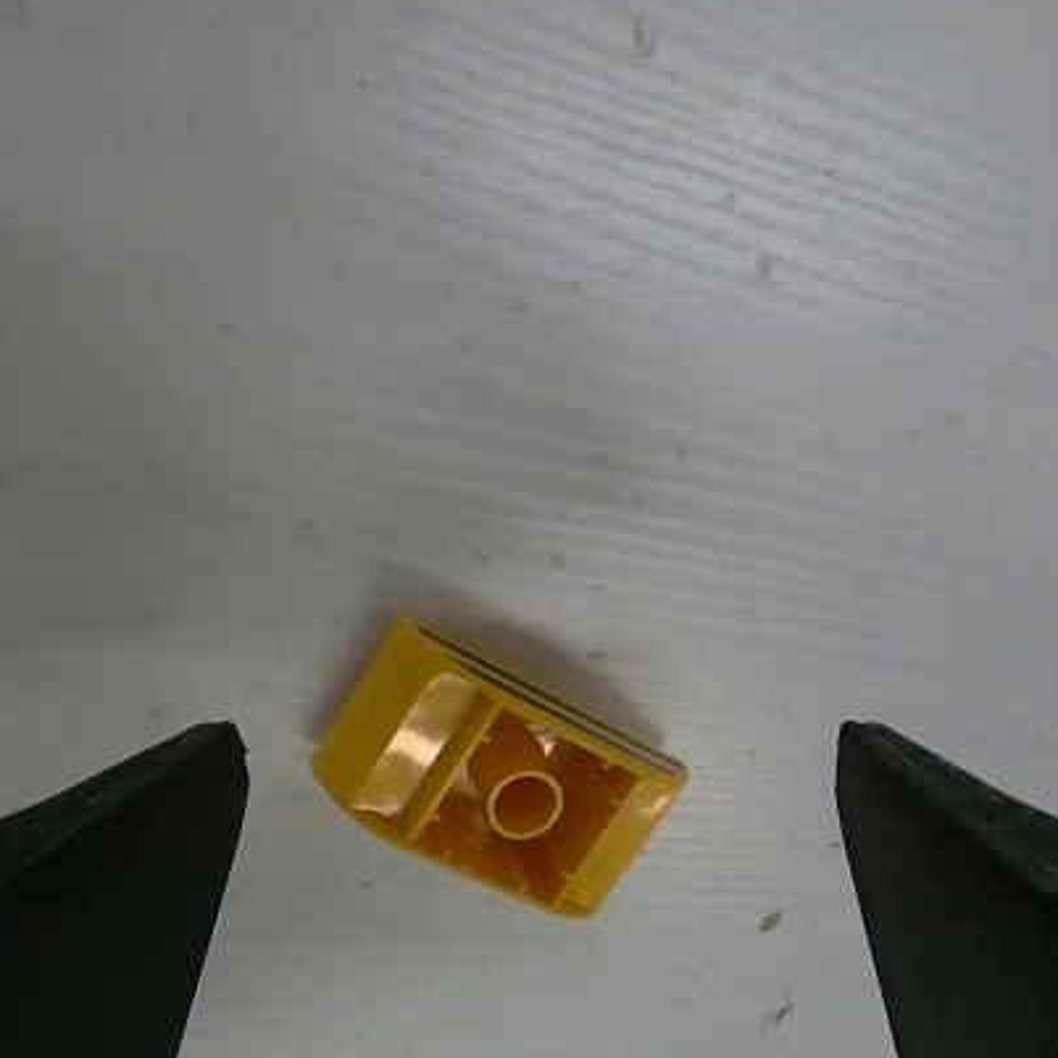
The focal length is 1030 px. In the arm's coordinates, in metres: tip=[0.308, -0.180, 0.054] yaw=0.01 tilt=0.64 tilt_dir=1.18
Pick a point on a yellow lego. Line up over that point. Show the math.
Yellow lego: at (456, 761)
Where the gripper would land: (503, 698)
Offset right in the image ≈ -0.008 m
Offset up in the image ≈ -0.010 m
Image right, in the arm's axes = (cos(yaw), sin(yaw)) = (cos(0.01), sin(0.01)) = (1.000, 0.010)
Image up, in the arm's axes = (-sin(yaw), cos(yaw)) = (-0.010, 1.000)
Move = offset right * image right + offset up * image up = -0.008 * (1.000, 0.010) + (-0.010) * (-0.010, 1.000) = (-0.008, -0.010) m
Goal = tip + move = (0.308, -0.180) + (-0.008, -0.010) = (0.300, -0.190) m
Length of the move = sqrt((-0.008)^2 + (-0.010)^2) = 0.013 m
Lined up already (within 0.02 m)? 0.013 < 0.02, so yes
